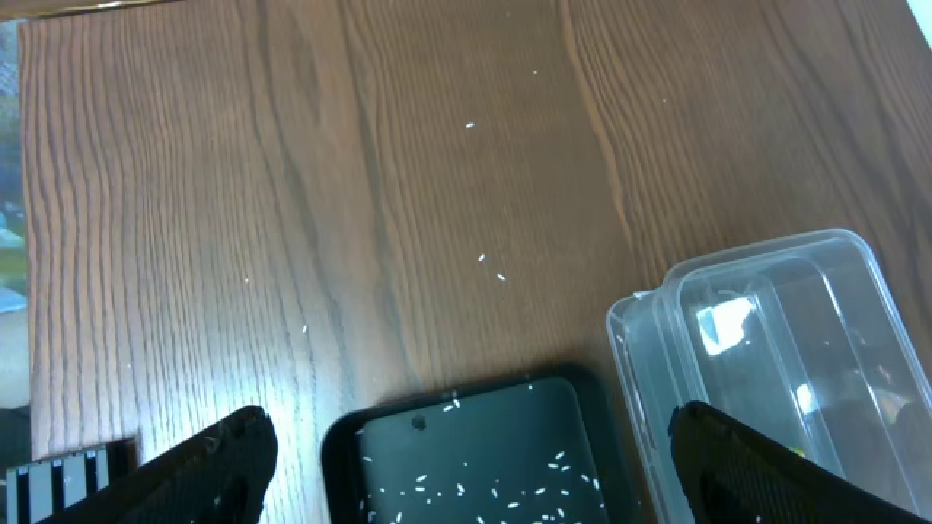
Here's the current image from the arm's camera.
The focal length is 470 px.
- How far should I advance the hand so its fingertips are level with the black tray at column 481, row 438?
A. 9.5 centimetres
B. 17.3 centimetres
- B
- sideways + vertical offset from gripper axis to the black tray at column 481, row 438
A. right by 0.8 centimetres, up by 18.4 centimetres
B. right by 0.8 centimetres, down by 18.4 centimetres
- B
